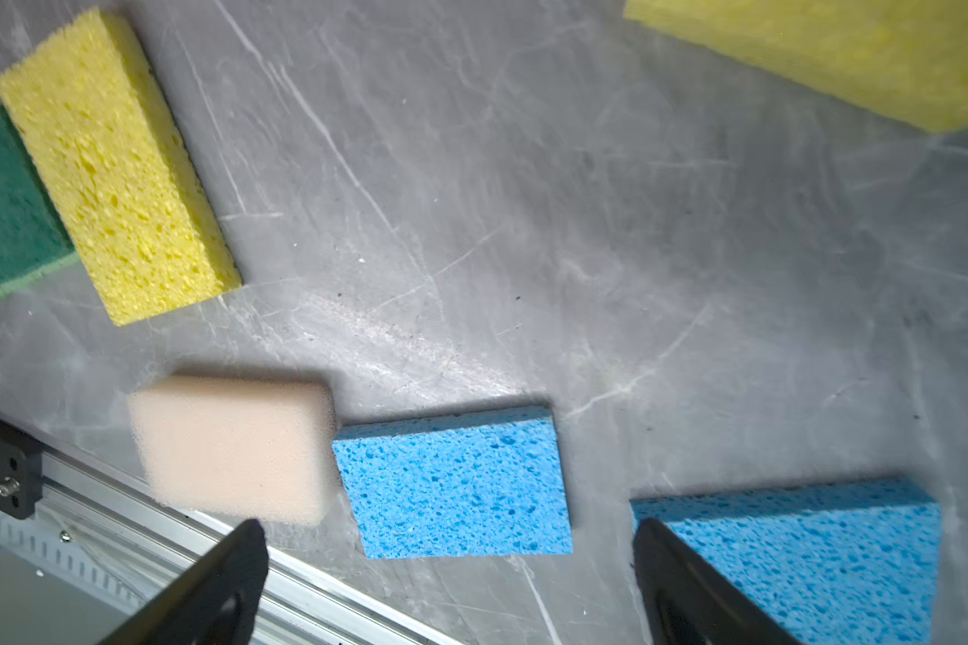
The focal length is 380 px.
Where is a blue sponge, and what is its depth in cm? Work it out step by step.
Pixel: (452, 484)
Endpoints: (350, 499), (562, 479)
Span in pixels = √((562 - 350)² + (499 - 479)²) = 213 px
Physical span ≈ 12.0 cm
Distance from the camera = focal length · physical span / span in pixels = 380 · 12.0 / 213 = 21.4 cm
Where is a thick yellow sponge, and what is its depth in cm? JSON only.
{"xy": [861, 54], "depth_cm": 13.0}
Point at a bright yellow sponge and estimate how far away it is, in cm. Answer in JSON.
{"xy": [84, 101], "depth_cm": 17.6}
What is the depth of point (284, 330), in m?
0.211
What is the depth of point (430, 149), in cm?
17.2
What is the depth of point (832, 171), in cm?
14.8
